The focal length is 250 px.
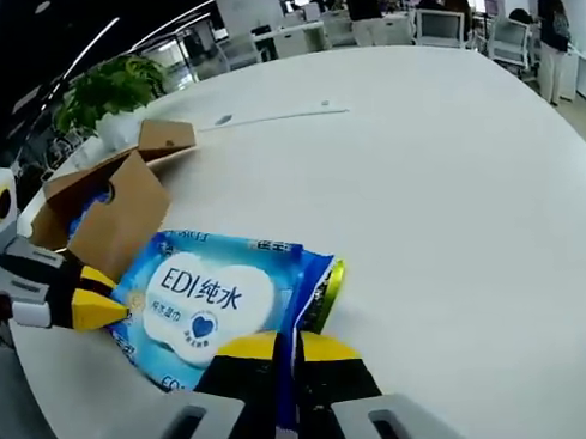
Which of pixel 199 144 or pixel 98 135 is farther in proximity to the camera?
pixel 98 135

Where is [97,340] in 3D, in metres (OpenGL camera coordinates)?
(-0.202, -0.128, -0.183)

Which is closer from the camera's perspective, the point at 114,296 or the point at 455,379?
the point at 455,379

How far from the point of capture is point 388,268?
0.571ft

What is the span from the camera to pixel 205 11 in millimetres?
3878

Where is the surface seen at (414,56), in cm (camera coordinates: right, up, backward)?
(35.0, 46.3, -55.5)

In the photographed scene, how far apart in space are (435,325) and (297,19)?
558.4 centimetres

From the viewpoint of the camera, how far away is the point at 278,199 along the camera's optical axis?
0.855 ft

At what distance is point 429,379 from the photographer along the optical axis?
0.367ft

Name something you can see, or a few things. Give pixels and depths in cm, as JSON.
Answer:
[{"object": "potted plant", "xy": [114, 92], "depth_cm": 53.0}]

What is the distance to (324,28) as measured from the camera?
231.8 cm

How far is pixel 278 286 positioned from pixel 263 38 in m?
3.357

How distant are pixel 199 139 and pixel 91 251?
13.08 inches

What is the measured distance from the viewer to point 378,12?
1815mm

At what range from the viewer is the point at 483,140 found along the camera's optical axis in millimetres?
242

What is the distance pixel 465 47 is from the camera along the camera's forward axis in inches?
60.66

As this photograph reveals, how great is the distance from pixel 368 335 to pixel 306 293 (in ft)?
0.199

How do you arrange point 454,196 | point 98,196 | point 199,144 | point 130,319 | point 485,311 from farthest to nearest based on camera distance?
1. point 199,144
2. point 98,196
3. point 454,196
4. point 130,319
5. point 485,311
